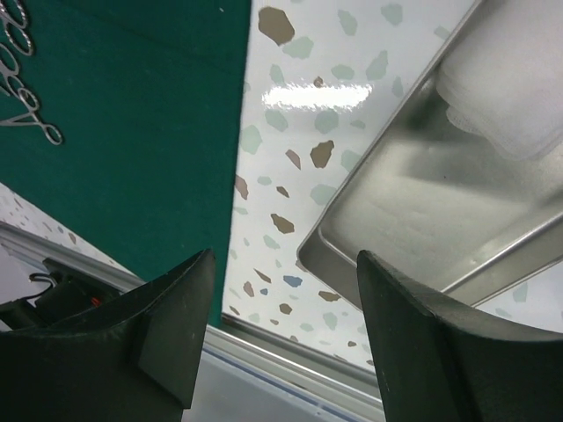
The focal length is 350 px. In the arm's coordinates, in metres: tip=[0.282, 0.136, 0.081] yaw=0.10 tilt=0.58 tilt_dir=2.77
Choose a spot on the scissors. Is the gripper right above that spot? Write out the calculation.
Scissors: pixel (24, 46)
Going straight down, the gripper lands at: (349, 183)
Offset right in the picture ≈ -0.289 m
Offset up in the picture ≈ 0.051 m
Picture right, in the arm's axes = (cos(yaw), sin(yaw)) = (cos(0.10), sin(0.10)) = (0.995, 0.100)
Picture up, in the arm's axes = (-sin(yaw), cos(yaw)) = (-0.100, 0.995)
Move = offset right * picture right + offset up * picture up = -0.289 * (0.995, 0.100) + 0.051 * (-0.100, 0.995) = (-0.293, 0.022) m
New position = tip + move = (0.282, 0.136) + (-0.293, 0.022) = (-0.011, 0.158) m
Length of the move = sqrt((-0.293)^2 + 0.022^2) = 0.294 m
Lined up (within 0.02 m)? 0.294 >= 0.02, so no
